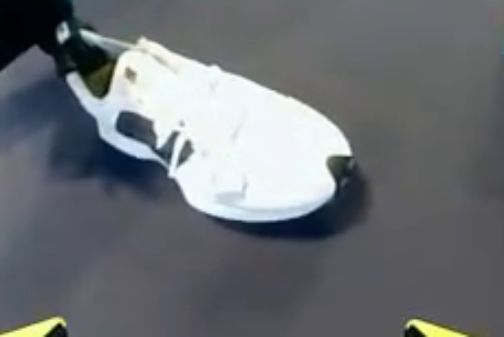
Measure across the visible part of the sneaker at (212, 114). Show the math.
Actual size ~ 11.1 cm
Edge pixels: (180, 192), (230, 72)
Apparent size = sqrt((230 - 180)**2 + (192 - 72)**2) = 130 px
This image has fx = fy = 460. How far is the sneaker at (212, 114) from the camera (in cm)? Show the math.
Distance = focal length * actual size / apparent size = 460 * 11.1 / 130 = 39.3 cm
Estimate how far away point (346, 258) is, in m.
0.375
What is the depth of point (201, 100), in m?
0.388
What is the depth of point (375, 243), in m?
0.372
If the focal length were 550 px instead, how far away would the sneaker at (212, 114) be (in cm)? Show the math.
Distance = focal length * actual size / apparent size = 550 * 11.1 / 130 = 47.0 cm
